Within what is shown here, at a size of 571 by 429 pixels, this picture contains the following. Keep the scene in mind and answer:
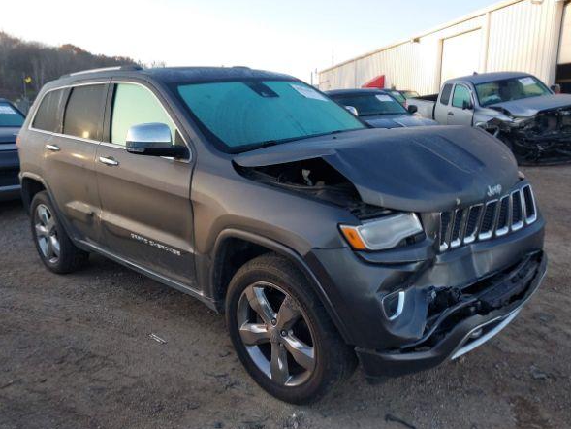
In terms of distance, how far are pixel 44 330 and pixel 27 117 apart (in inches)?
98.4

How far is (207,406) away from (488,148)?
7.24 ft

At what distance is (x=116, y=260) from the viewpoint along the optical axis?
3954mm

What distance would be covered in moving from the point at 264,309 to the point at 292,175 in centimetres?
76

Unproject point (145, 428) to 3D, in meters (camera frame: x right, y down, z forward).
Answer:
(-0.74, 1.13, 2.63)

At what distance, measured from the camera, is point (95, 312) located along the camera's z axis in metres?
4.03

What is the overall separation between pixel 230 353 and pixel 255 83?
77.2 inches

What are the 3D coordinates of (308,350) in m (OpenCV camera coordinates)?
(0.12, 0.70, 2.57)

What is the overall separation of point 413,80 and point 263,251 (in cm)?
2566

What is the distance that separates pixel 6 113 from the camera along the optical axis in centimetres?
822

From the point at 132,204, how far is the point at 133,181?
16 cm

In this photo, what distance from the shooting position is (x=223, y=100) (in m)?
3.45

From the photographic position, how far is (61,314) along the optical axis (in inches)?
157

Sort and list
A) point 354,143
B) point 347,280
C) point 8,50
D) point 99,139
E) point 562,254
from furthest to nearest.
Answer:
point 8,50
point 562,254
point 99,139
point 354,143
point 347,280

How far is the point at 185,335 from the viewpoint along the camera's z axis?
3.60m

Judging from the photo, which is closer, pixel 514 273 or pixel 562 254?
pixel 514 273

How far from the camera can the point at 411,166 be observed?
2.54 meters

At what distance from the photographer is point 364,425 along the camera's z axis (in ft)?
8.57

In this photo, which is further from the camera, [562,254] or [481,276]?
[562,254]

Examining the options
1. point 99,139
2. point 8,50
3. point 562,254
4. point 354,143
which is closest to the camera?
point 354,143

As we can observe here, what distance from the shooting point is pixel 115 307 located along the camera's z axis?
4.11 meters

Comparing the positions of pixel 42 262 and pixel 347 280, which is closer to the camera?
pixel 347 280

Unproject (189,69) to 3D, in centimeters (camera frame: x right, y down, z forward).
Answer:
(-73, -111, 382)
